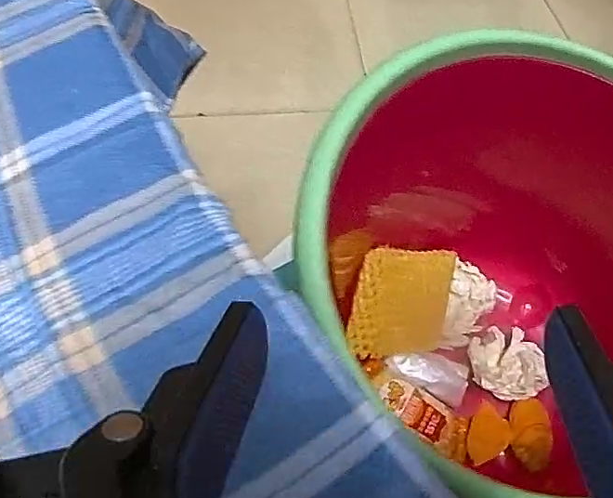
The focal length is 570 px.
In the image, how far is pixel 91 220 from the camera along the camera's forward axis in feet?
0.64

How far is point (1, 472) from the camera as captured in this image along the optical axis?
7.8cm

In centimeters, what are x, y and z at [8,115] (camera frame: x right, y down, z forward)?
(-12.9, -5.1, 21.6)

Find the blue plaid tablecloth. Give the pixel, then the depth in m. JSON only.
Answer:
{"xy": [2, 157], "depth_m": 0.205}

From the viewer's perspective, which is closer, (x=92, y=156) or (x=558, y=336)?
(x=558, y=336)

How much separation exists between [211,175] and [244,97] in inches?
6.99

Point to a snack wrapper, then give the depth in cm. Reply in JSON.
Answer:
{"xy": [420, 403], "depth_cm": 40.8}

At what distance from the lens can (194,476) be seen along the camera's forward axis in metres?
0.08

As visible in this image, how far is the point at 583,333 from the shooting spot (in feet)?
0.32

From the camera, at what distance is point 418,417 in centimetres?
40.4

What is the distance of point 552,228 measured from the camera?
392 millimetres

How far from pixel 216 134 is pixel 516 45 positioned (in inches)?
28.27

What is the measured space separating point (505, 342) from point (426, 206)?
0.441ft

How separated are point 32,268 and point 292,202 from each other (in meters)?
0.70

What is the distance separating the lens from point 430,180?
0.35m

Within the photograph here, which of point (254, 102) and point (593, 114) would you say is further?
point (254, 102)

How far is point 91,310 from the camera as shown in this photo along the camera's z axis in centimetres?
17.6

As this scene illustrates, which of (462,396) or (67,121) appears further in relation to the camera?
(462,396)

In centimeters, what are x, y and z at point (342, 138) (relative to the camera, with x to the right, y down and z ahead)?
(1.5, -4.6, 23.6)
